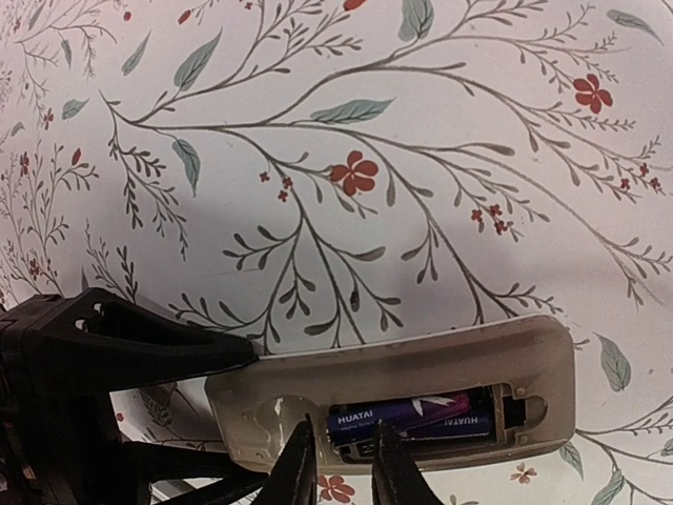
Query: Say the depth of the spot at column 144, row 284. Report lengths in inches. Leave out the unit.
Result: 6.0
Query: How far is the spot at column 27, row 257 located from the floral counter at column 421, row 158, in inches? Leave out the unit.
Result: 10.5
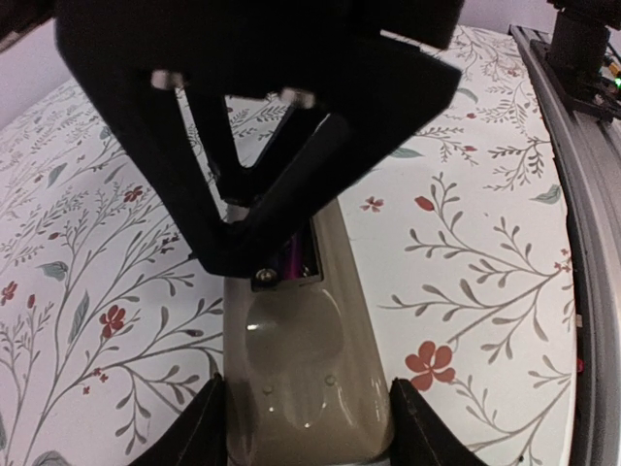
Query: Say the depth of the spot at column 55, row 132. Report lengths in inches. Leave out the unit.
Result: 11.4
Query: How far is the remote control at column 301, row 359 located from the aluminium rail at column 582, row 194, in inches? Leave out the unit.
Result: 7.2
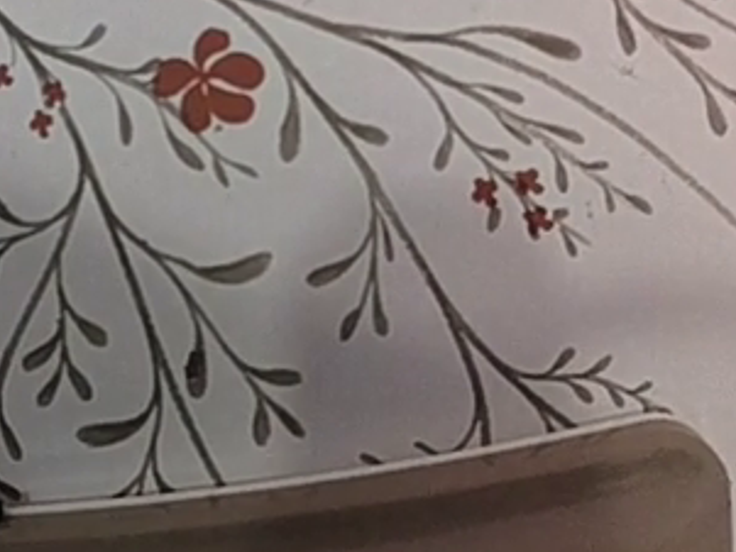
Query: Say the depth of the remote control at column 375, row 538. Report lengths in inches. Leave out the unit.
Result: 4.0
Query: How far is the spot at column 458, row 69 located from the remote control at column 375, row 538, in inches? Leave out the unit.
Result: 2.5
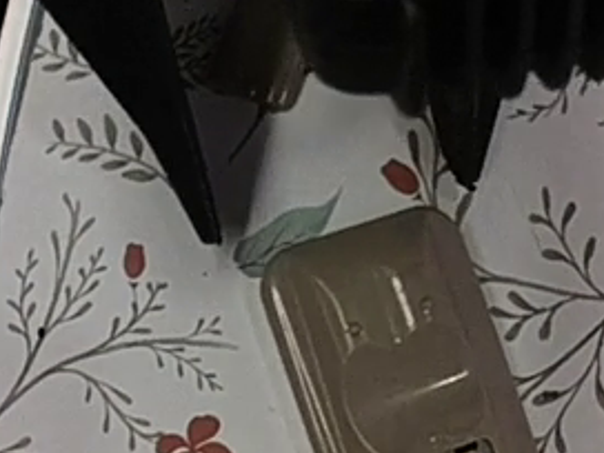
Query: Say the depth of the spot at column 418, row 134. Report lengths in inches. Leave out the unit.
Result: 7.7
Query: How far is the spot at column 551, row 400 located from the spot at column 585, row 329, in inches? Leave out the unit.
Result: 0.8
